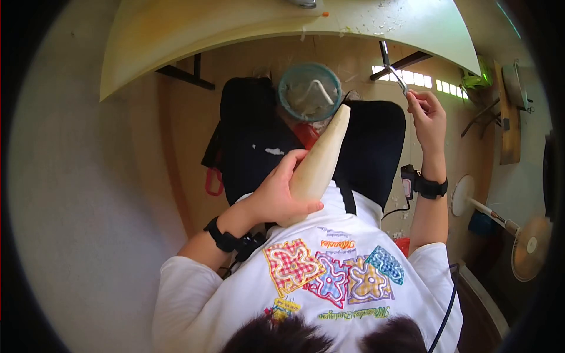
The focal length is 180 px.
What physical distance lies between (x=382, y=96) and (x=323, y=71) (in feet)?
1.624

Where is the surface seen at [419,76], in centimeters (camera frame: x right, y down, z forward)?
(93.5, -67.9, 80.5)

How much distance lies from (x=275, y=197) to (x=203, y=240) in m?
0.151

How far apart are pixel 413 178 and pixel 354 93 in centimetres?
76.2

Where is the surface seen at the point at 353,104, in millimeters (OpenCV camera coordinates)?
(239, -240, 532)

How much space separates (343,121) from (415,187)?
0.212 metres

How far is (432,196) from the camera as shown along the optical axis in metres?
0.250

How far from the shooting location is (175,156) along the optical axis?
0.999 m

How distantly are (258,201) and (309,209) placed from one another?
0.076 metres

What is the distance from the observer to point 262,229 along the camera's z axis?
33.9cm

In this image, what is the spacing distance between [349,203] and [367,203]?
0.079m

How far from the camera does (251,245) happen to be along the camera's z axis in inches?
12.12

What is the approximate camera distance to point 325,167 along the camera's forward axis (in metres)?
0.251

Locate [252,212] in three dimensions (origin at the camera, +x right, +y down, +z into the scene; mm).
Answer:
(-44, 54, 266)

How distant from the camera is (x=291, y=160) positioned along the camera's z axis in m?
0.277

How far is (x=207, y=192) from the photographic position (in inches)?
42.01

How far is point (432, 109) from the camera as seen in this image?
0.728ft

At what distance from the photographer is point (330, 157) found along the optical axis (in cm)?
25.0
